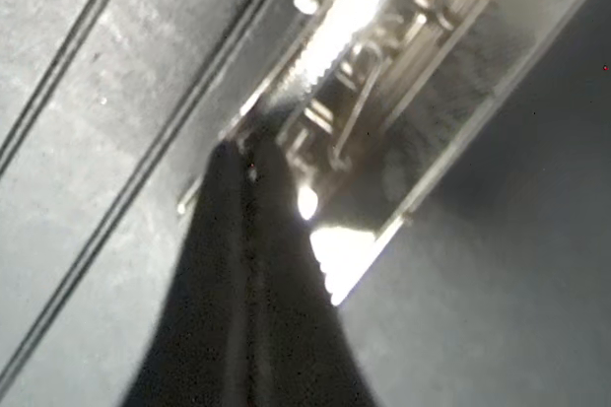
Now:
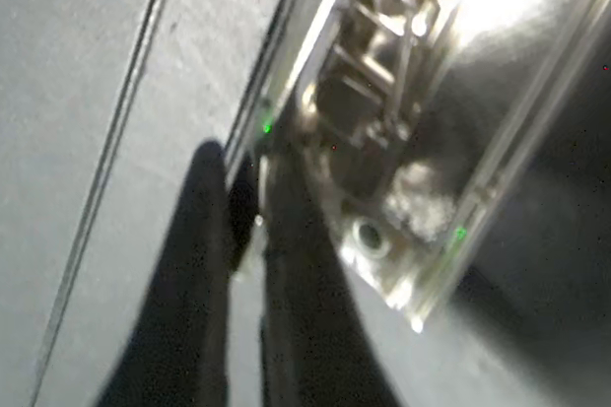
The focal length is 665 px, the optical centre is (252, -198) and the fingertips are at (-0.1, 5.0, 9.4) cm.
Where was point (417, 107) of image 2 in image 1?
[362, 144]
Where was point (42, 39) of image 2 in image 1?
out of view
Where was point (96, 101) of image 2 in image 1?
out of view
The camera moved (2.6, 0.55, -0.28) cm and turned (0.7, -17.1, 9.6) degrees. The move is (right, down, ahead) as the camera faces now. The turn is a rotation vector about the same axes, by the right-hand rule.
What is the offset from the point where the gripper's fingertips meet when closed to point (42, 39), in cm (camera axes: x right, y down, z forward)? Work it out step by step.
In image 1: out of view, so can't triangulate
Estimated depth ≈ 11.9 cm
Right of the camera ≈ -3.8 cm
Down from the camera ≈ 4.0 cm
From the fingertips = (right, down, depth) − fingertips = (-3.8, 4.0, 11.9) − (-0.1, 5.0, 9.4) = (-3.7, -1.0, 2.5) cm
Between the fingers? no
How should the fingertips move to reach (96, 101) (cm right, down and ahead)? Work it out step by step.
In image 1: out of view, so can't triangulate
Estimated depth ≈ 11.6 cm
Right of the camera ≈ -2.7 cm
Down from the camera ≈ 4.9 cm
From the fingertips = (right, down, depth) − fingertips = (-2.7, 4.9, 11.6) − (-0.1, 5.0, 9.4) = (-2.6, -0.1, 2.2) cm
Between the fingers? no
